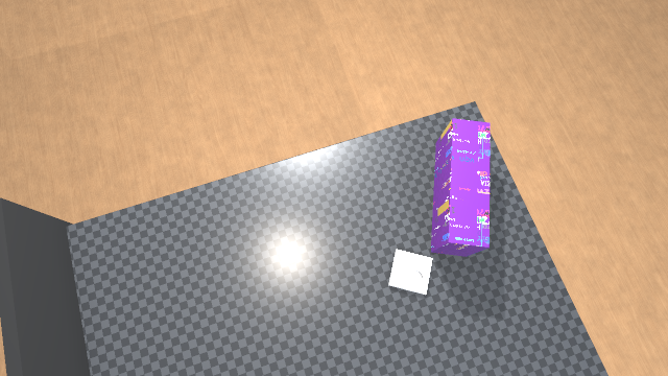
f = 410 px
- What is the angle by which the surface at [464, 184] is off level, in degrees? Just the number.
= 0
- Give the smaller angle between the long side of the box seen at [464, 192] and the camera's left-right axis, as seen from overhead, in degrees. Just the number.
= 83
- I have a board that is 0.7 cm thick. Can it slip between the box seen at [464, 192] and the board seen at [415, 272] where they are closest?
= Yes.
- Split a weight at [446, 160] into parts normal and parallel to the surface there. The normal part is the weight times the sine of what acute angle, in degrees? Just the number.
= 1
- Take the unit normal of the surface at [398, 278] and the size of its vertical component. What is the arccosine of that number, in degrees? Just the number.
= 0
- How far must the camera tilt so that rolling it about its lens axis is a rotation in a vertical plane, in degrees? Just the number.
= 73
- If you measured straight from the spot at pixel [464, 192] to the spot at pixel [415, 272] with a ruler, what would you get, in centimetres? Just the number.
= 18.0
